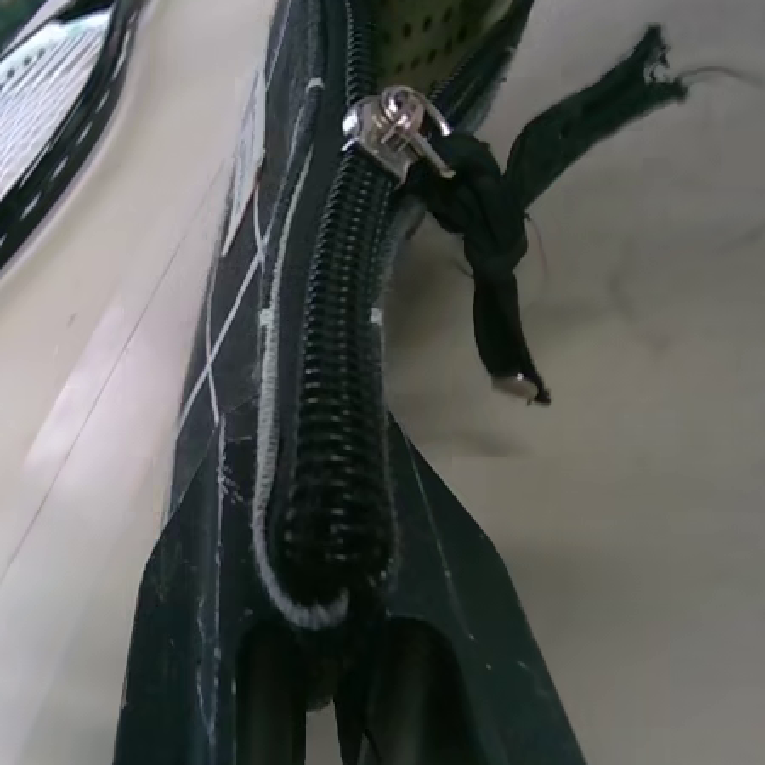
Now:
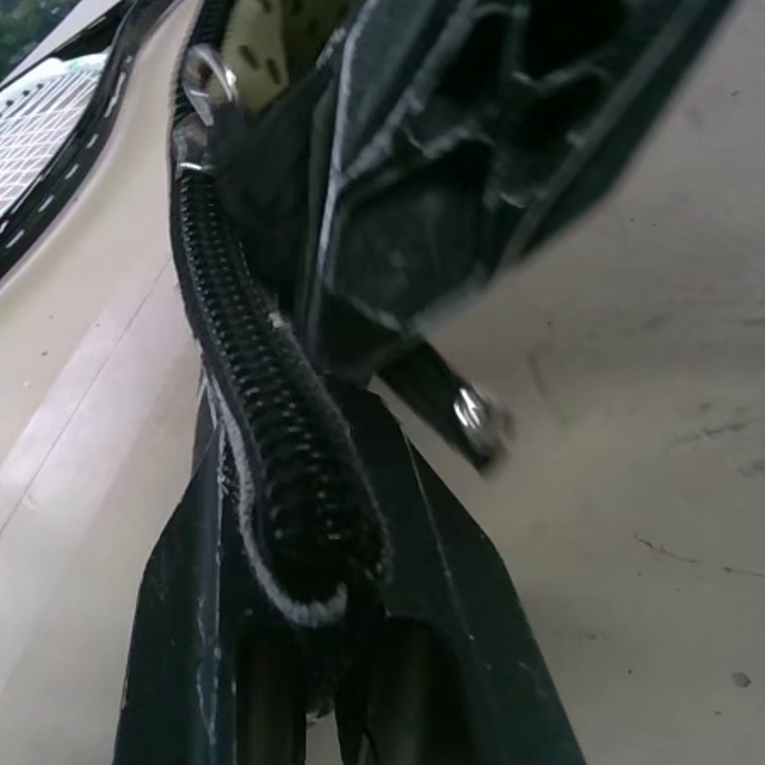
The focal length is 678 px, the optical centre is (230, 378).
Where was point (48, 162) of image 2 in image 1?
[56, 128]
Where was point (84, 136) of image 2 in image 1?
[92, 99]
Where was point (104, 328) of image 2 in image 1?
[133, 289]
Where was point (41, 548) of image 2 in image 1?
[87, 518]
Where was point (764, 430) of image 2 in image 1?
out of view
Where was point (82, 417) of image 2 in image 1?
[118, 380]
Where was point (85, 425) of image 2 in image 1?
[123, 389]
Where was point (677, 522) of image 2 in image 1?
out of view
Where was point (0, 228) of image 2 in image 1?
[13, 198]
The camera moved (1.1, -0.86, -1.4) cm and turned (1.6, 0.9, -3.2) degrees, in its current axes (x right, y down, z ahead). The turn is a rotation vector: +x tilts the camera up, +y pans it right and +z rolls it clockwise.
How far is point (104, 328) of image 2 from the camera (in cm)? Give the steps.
Match in image 1: (133, 289)
Lens distortion: small
Without the rotation = (133, 289) rotated by (-1.6, -0.9, 3.2) degrees = (127, 302)
Disparity in y = 302 - 328 = -26 px
Pixels from centre = 302 - 378 = -76 px
Depth = (focal length * move down - pixels from centre * move ahead) / disparity = (678 * (-0.86) - (-76) * (-1.4)) / (-26) = (-583.08 - 106.4) / (-26) = -689.48 / (-26) = 26.5 cm
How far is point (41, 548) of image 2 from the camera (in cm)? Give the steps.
Match in image 1: (87, 518)
Lens distortion: small
Without the rotation = (87, 518) rotated by (-1.6, -0.9, 3.2) degrees = (67, 530)
Disparity in x = 67 - 41 = 26 px
Pixels from centre = 67 - 230 = -163 px
Depth = (focal length * move right - pixels from centre * move ahead) / disparity = (678 * 1.1 - (-163) * (-1.4)) / 26 = (745.8 - 228.2) / 26 = 517.6 / 26 = 19.9 cm
